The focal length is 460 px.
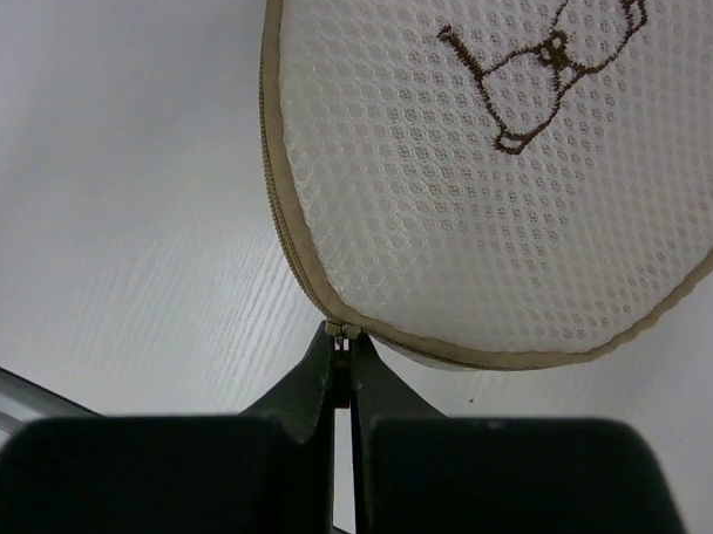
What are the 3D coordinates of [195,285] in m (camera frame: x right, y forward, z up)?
(-0.089, 0.251, -0.010)

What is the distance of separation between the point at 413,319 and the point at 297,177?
4.7 centimetres

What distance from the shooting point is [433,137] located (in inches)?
4.40

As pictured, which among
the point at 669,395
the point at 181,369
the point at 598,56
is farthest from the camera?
the point at 181,369

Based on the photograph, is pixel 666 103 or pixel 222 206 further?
pixel 222 206

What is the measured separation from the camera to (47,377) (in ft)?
0.863

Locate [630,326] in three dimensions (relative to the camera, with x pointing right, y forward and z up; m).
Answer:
(0.079, 0.133, -0.017)

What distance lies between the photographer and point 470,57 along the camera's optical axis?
0.356 feet

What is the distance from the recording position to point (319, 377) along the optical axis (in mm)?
98

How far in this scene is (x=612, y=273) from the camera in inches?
4.98

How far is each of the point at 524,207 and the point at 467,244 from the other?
17mm

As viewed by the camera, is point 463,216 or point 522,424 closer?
point 522,424

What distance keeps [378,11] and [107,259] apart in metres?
0.219

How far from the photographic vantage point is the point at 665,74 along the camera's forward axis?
4.51 inches

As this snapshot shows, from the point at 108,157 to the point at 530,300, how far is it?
0.242 meters

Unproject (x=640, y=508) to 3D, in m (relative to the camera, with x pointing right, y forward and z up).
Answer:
(0.019, 0.030, -0.016)

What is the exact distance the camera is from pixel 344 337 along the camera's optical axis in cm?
12.6

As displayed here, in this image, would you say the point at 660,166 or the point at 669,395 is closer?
the point at 660,166

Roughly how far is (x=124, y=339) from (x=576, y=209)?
24.0cm

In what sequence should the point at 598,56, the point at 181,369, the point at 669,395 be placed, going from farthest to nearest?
1. the point at 181,369
2. the point at 669,395
3. the point at 598,56

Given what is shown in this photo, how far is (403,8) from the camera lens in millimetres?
106

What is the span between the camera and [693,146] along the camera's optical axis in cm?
12.1

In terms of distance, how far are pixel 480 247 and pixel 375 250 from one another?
2.7 cm
